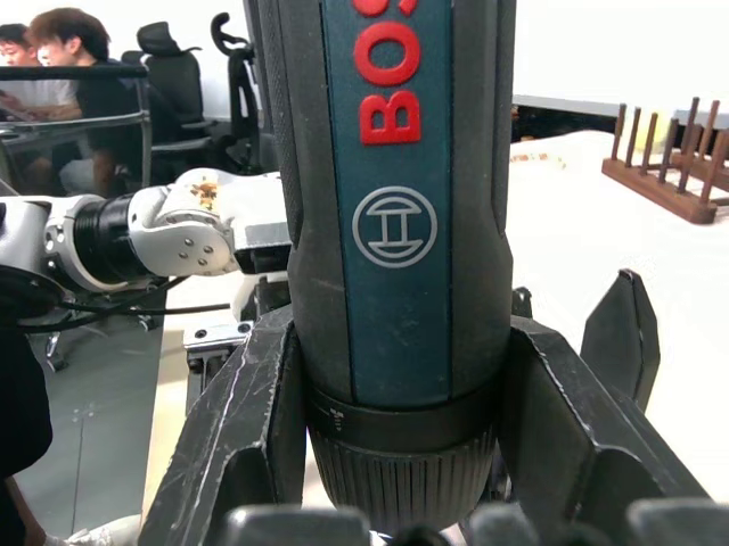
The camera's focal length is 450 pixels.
(1) what is distance of the surface at (203, 272) to the camera
(in cm)
Solution: 28.5 cm
(2) Is the surface at (625, 328) at less than 7 cm from the camera?
Solution: no
(3) depth of the surface at (284, 35)
(in cm)
Solution: 6.1 cm
